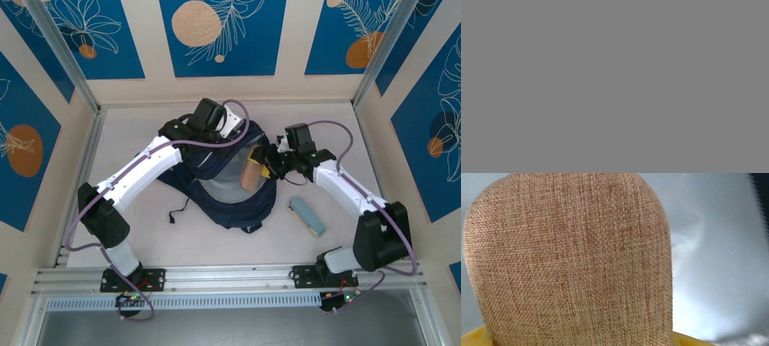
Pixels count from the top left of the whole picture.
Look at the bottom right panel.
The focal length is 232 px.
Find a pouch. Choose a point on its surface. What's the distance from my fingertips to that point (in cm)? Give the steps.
Where the fingertips would meet: pixel (589, 340), depth ≈ 9.4 cm
Pouch: pixel (576, 276), depth ≈ 6.3 cm
Ahead = object depth − fingertip depth = 6.3 − 9.4 = -3.1 cm
Right of the fingertips ≈ -0.4 cm
Down from the fingertips ≈ -2.9 cm
Straight-line distance = √(ahead² + right² + down²) = √((-3.1)² + (-0.4)² + (-2.9)²) = 4.3 cm
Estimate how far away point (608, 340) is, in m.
0.067
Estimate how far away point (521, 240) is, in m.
0.062
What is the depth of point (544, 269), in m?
0.063
